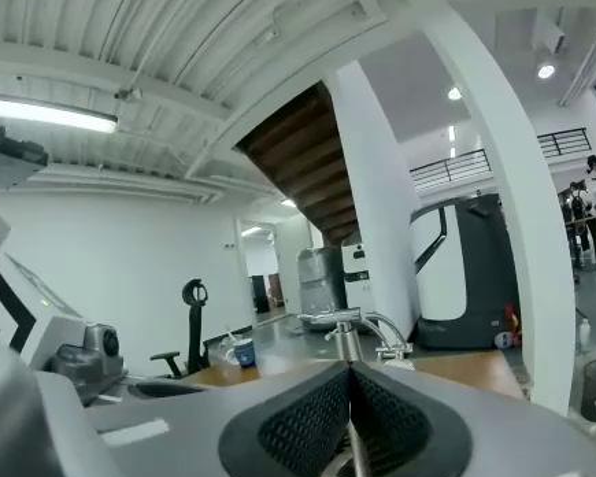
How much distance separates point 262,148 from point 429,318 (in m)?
2.433

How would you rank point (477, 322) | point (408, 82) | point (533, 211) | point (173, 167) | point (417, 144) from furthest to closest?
point (417, 144) → point (408, 82) → point (173, 167) → point (477, 322) → point (533, 211)

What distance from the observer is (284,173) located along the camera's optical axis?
8.659 feet

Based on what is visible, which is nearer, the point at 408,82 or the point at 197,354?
the point at 197,354

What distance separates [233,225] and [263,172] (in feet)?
4.480

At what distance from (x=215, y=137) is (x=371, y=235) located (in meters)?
1.899

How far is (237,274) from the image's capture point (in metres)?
3.448

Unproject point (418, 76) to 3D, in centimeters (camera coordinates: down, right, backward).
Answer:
(-342.3, 221.7, -320.9)

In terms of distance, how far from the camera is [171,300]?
262.9 cm

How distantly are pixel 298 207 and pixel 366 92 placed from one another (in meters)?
1.704

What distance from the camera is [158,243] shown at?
2.687m

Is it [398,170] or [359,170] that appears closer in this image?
[359,170]

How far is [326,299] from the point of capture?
2.284 metres

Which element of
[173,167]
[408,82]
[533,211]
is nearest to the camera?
[533,211]

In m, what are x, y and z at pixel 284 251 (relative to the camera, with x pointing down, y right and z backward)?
(0.242, -0.260, -3.948)

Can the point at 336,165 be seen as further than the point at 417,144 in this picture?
No

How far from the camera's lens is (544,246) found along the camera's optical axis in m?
0.452

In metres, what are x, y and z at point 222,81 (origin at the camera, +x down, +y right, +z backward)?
(-1.403, -0.740, -1.691)

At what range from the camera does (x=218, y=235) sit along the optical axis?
11.111 ft

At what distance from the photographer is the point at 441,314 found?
1046 millimetres

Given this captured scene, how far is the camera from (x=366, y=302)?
1.833m

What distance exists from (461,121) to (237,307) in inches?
274.55

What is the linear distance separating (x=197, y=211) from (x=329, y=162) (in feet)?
6.982
